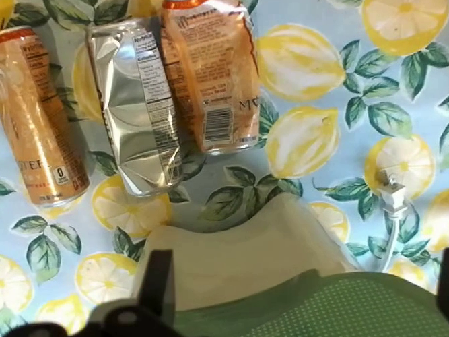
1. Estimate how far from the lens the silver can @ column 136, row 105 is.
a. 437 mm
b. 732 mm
a
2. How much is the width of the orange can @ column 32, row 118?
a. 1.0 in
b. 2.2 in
b
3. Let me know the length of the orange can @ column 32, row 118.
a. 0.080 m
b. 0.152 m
b
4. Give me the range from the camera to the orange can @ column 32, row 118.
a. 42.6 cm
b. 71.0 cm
a
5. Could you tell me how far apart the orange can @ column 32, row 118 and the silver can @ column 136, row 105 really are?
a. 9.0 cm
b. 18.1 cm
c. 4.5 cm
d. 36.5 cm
a
